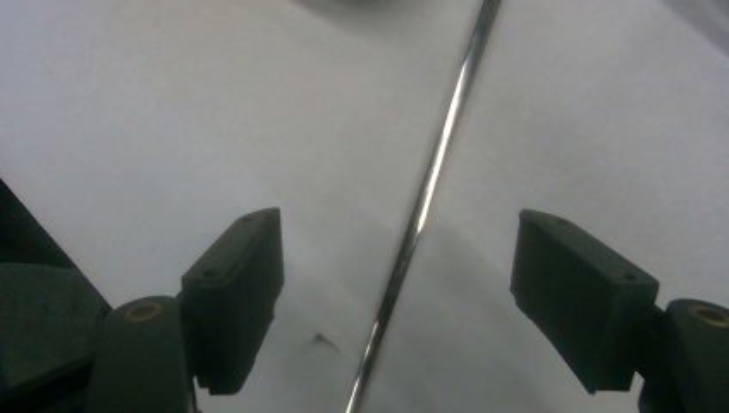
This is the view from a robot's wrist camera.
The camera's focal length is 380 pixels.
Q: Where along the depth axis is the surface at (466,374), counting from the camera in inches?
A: 4.9
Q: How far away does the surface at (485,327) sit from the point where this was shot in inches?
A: 5.0
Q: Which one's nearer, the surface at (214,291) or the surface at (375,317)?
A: surface at (214,291)
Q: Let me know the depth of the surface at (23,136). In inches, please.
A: 5.4
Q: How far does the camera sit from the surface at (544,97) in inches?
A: 5.4
